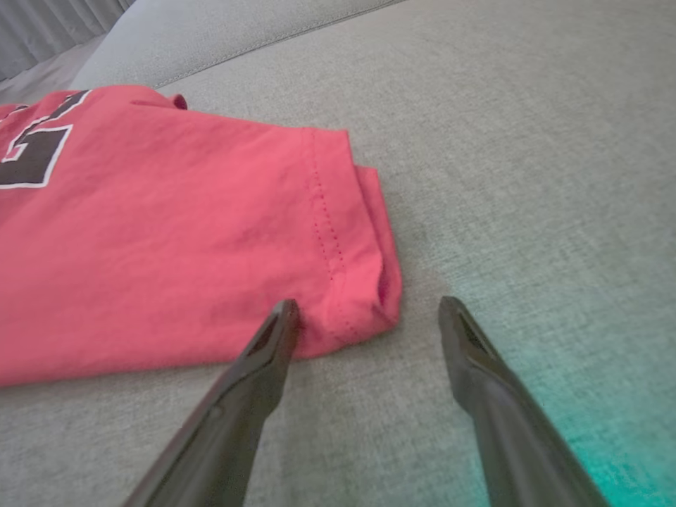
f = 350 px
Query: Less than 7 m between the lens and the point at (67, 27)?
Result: yes
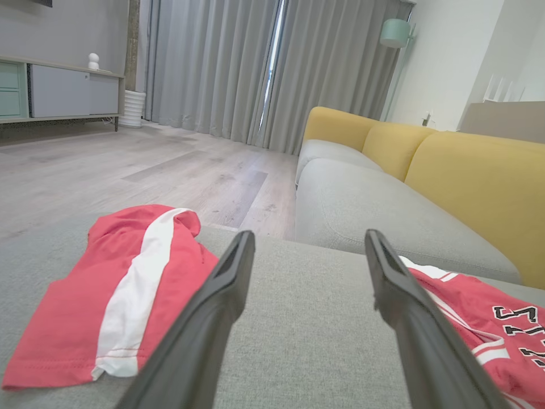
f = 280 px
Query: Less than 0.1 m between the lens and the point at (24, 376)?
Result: no
